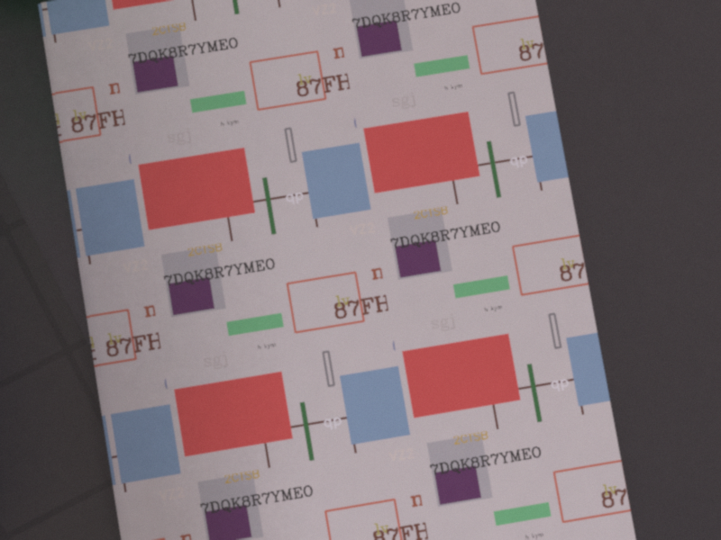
How far from the camera would you say point [99, 385] is?
0.627 meters
What is the distance between the camera and point [145, 102]?
0.638 meters
Tell me how far it is between point [196, 54] and point [77, 76].
0.036 meters
Depth of point [196, 54] from the viewer?
0.641 meters
Find the distance between point [585, 280] and point [200, 218].
0.115 meters
